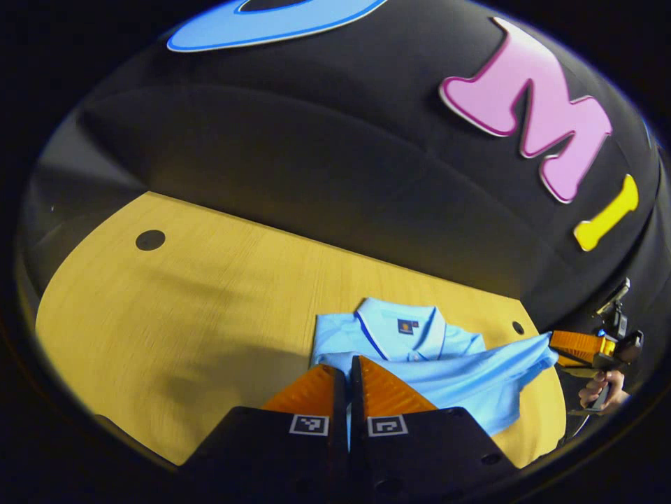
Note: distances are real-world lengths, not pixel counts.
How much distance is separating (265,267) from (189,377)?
0.211 m

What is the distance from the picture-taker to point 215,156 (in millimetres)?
266

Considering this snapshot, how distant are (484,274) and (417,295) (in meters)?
0.180

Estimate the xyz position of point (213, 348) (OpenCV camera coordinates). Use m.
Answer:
(-0.138, 0.118, 0.200)

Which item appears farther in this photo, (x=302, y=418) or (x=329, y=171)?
(x=329, y=171)

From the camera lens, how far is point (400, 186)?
28.6 centimetres

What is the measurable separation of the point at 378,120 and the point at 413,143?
0.053 metres

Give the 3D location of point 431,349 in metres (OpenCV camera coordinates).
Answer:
(0.145, 0.169, 0.289)

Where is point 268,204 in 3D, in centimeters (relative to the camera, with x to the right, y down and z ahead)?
(-10.6, -8.5, 33.3)

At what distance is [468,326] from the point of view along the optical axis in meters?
0.361

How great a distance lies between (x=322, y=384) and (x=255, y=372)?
0.485ft

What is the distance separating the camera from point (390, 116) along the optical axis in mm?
207

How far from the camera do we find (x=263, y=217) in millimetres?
357

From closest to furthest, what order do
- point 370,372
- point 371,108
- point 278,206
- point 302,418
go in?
1. point 302,418
2. point 370,372
3. point 371,108
4. point 278,206

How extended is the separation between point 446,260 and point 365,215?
0.639ft

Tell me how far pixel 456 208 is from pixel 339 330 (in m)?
0.262

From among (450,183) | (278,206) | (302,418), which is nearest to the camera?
(302,418)

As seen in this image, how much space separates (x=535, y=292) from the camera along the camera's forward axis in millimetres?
453

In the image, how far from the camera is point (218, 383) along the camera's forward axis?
17.1 cm

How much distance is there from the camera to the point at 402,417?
0.192ft

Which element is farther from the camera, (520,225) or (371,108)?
(520,225)

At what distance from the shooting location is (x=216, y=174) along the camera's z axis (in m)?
0.292
